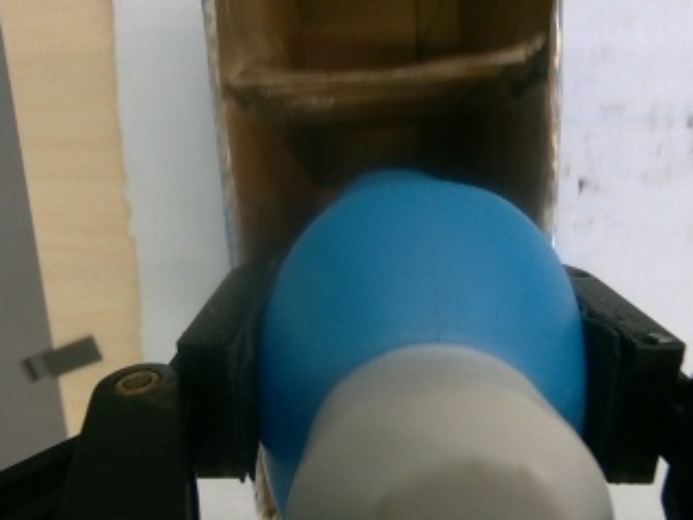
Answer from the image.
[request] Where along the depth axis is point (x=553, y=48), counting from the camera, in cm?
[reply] 13.5 centimeters
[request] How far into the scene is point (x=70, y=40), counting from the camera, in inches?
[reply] 12.7 inches
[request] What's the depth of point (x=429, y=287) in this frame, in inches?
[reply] 2.9 inches
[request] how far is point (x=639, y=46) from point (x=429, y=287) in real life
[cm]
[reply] 30.4 centimeters
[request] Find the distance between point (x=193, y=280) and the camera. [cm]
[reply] 33.6 centimeters
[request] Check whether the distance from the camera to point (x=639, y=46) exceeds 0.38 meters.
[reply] nope
